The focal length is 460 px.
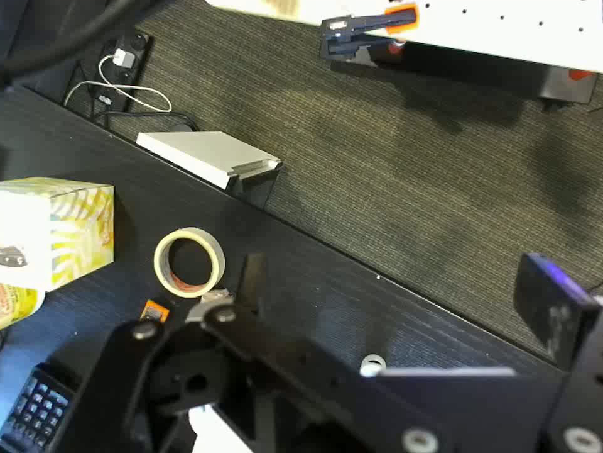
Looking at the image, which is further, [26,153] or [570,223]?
[570,223]

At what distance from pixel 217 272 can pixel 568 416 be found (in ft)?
1.879

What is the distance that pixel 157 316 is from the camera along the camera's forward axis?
2.173 ft

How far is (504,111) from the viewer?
3.956ft

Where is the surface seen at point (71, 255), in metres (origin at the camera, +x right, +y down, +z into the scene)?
(-0.287, 0.037, 0.581)

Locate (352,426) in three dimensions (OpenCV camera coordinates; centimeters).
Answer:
(0.8, 3.2, 7.2)

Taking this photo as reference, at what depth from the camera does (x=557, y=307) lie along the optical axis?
0.440 feet

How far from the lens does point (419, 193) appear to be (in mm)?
1288

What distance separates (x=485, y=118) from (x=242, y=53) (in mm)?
697

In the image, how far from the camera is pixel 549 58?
50.4 centimetres

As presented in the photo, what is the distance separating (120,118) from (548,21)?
1.248 m

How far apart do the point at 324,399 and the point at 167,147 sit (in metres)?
0.926

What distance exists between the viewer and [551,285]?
13.7 cm

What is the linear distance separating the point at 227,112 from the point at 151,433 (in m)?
1.333

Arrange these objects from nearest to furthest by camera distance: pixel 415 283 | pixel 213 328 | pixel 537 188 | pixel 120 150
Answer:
pixel 213 328, pixel 120 150, pixel 537 188, pixel 415 283

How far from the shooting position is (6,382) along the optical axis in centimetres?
76.0

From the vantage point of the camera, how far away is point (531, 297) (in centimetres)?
14.9

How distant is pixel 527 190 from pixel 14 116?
3.823ft

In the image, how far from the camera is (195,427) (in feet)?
2.260

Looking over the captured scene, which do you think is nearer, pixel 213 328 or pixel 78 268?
pixel 213 328

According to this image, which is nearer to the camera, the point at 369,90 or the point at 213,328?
the point at 213,328

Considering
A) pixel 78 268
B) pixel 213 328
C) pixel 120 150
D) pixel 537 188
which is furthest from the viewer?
pixel 537 188

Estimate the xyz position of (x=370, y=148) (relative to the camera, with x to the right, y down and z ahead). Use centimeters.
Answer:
(19.5, -22.0, 129.1)
